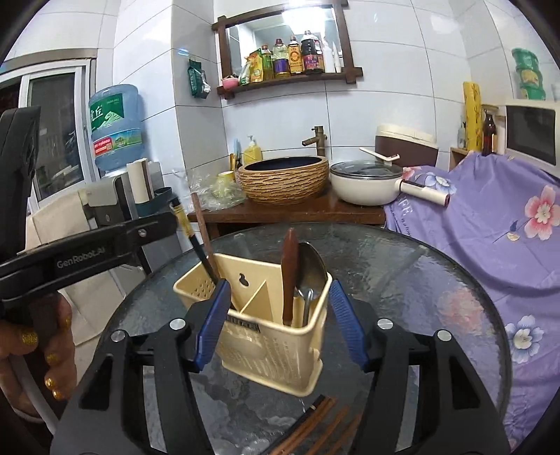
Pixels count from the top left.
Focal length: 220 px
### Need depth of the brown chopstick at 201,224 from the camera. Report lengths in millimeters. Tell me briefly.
The brown chopstick at 201,224 sits 230 mm from the camera.

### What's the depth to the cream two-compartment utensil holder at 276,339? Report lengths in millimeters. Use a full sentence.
The cream two-compartment utensil holder at 276,339 appears at a camera distance of 151 mm.

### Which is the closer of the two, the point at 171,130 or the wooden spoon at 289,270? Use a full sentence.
Of the wooden spoon at 289,270 and the point at 171,130, the one nearer the lens is the wooden spoon at 289,270.

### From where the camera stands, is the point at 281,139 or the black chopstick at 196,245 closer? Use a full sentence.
Of the point at 281,139 and the black chopstick at 196,245, the camera is closer to the black chopstick at 196,245.

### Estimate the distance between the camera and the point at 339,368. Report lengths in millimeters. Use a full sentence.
The point at 339,368 has a depth from the camera of 233 mm.

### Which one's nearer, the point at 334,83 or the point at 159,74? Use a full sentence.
Between the point at 159,74 and the point at 334,83, the nearer to the camera turns out to be the point at 159,74.

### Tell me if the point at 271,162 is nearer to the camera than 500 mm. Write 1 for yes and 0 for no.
0

